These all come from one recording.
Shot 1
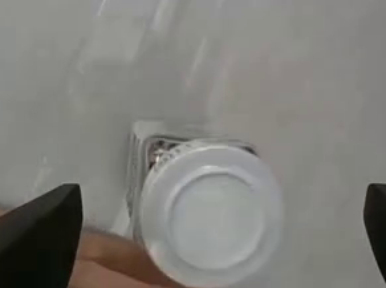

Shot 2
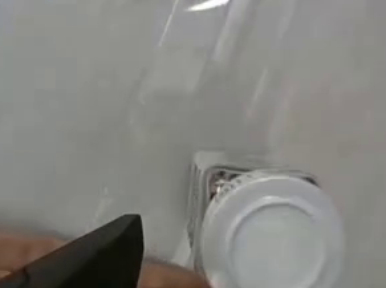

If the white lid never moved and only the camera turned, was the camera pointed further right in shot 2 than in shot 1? no
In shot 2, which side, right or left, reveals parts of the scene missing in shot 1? left
